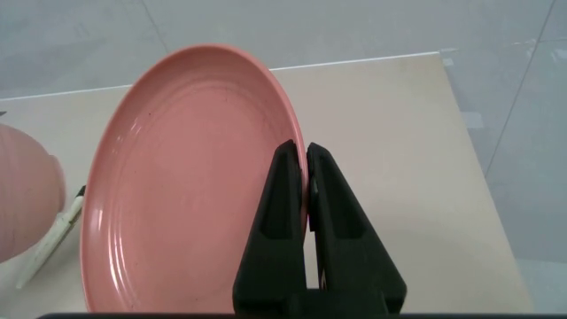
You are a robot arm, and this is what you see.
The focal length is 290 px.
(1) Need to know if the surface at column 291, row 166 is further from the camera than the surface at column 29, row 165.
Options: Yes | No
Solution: No
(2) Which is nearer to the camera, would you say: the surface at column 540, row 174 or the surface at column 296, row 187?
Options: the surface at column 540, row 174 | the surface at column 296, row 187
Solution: the surface at column 296, row 187
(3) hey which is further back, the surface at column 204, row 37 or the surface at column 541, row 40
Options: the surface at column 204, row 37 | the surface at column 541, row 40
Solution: the surface at column 204, row 37
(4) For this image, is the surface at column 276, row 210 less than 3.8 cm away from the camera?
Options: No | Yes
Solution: No
